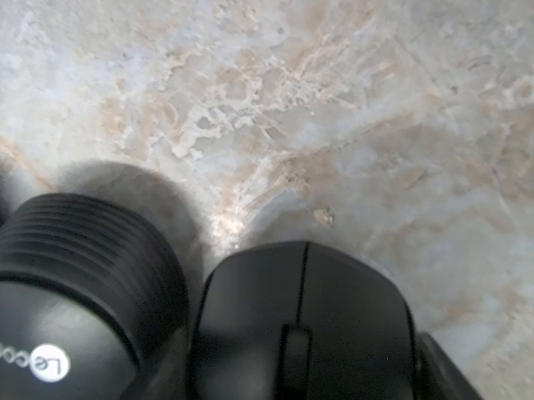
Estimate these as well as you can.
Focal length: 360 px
Does the logo mouse seen at x=68, y=328 sit on the left-hand side of the gripper in this picture? yes
